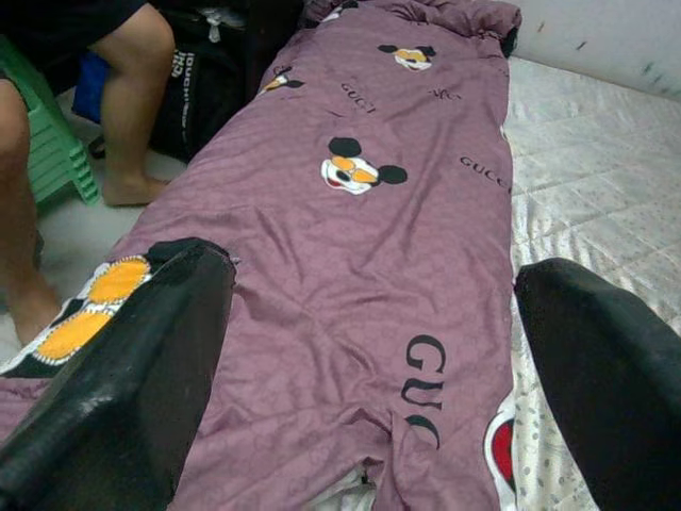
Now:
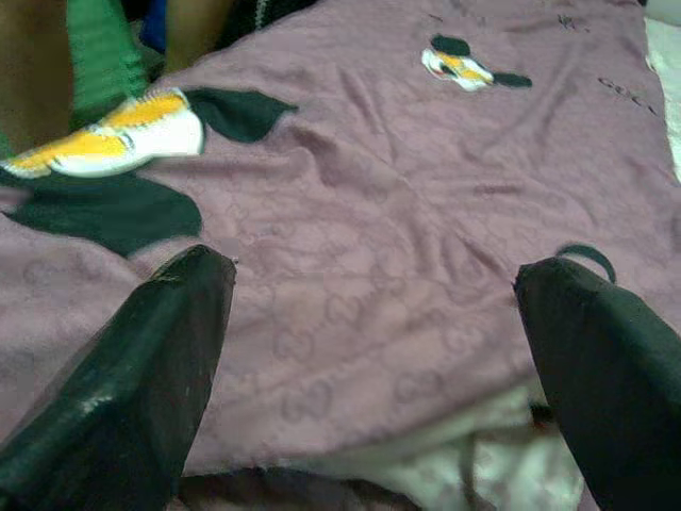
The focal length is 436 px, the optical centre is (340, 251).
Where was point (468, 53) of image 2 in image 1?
[359, 153]
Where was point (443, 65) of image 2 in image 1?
[338, 172]
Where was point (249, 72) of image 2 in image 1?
[189, 221]
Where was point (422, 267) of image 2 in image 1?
[319, 377]
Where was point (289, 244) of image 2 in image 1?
[234, 378]
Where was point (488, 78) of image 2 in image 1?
[374, 175]
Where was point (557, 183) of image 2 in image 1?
[414, 282]
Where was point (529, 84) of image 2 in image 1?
[405, 177]
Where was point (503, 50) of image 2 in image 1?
[387, 142]
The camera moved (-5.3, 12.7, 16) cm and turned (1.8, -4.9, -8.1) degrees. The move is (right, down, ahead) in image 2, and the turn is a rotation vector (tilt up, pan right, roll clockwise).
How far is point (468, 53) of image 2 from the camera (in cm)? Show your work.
Same point in image 1: (359, 153)
Lens distortion: small
Corrected for the turn = (359, 153) rotated by (-1.8, 4.9, 8.1) degrees = (409, 173)
Shift in y = 173 − 53 = 120 px
Pixels from centre = 173 − 251 = -78 px
Depth = (focal length × move down − pixels from centre × move ahead) ÷ shift = (436 × 12.7 − (-78) × 16) ÷ 120 = (5537.2 − (-1248)) ÷ 120 = 6785.2 ÷ 120 = 56.5 cm
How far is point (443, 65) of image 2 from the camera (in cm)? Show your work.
Same point in image 1: (338, 172)
Lens distortion: small
Corrected for the turn = (338, 172) rotated by (-1.8, 4.9, 8.1) degrees = (385, 189)
Shift in y = 189 − 65 = 124 px
Pixels from centre = 189 − 251 = -62 px
Depth = (focal length × move down − pixels from centre × move ahead) ÷ shift = (436 × 12.7 − (-62) × 16) ÷ 124 = (5537.2 − (-992)) ÷ 124 = 6529.2 ÷ 124 = 52.7 cm
